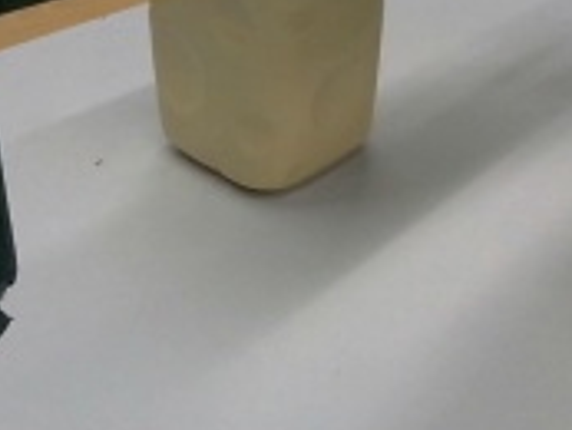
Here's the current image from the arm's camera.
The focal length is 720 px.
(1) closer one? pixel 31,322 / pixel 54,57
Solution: pixel 31,322
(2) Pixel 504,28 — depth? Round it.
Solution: about 19 inches
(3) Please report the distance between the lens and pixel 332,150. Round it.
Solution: about 13 inches
